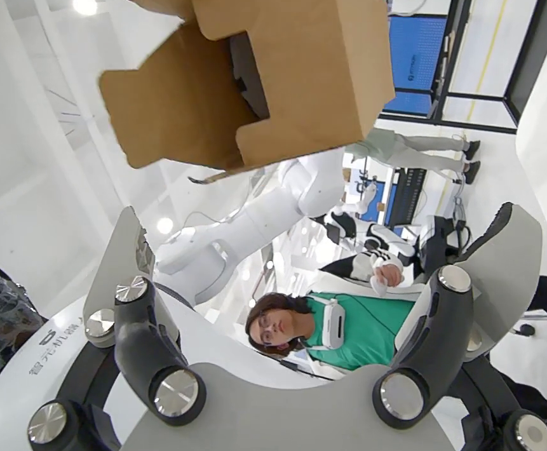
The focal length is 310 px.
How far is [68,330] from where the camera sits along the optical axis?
38.0 cm

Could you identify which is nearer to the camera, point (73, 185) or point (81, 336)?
point (81, 336)

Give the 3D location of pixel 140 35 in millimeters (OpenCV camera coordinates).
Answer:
(-1504, -2085, 3284)

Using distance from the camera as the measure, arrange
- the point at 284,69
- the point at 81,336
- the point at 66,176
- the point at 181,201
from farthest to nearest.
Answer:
the point at 181,201 → the point at 66,176 → the point at 81,336 → the point at 284,69

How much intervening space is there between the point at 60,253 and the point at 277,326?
9.697 feet

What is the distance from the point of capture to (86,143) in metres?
3.175

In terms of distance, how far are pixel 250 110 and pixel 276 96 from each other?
0.058 meters

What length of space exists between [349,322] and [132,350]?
114.5 cm

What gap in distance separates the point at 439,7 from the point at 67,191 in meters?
4.348

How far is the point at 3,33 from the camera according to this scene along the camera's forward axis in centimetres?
237.9

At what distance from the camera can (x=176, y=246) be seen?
0.580m

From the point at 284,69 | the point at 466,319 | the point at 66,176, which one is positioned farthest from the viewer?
the point at 66,176

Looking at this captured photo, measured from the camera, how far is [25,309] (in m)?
0.504

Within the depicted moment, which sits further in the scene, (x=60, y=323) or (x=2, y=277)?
(x=2, y=277)

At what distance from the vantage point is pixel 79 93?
9.768 ft

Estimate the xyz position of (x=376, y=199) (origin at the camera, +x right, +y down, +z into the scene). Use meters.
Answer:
(1.177, -0.303, 3.584)

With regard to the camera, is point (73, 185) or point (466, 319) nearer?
point (466, 319)

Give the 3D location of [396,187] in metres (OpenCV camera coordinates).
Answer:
(1.304, -0.408, 3.246)

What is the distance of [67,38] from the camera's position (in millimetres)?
2774

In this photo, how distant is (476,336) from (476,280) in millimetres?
14

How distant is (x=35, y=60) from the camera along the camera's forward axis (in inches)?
104.02

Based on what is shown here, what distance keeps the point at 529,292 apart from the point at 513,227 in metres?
0.019

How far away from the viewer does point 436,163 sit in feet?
8.470
